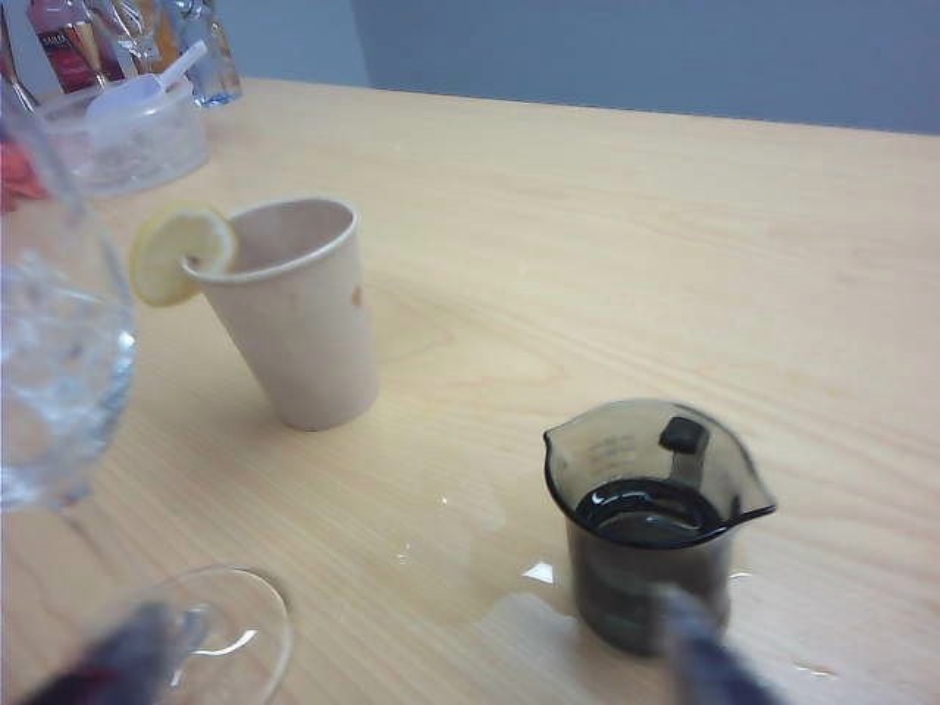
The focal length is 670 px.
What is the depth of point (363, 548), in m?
0.263
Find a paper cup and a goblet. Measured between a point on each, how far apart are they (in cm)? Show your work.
Paper cup: pixel (293, 307), depth: about 27.5 cm
Goblet: pixel (58, 367), depth: about 14.5 cm
Difference in the image plane: about 2.6 cm
Depth difference = 27.5 - 14.5 = 13.0 cm
Straight-line distance = sqrt(difference in the image plane^2 + depth difference^2) = sqrt(2.6^2 + 13.0^2) = 13.3 cm
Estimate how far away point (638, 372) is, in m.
0.328
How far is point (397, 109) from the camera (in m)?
0.755
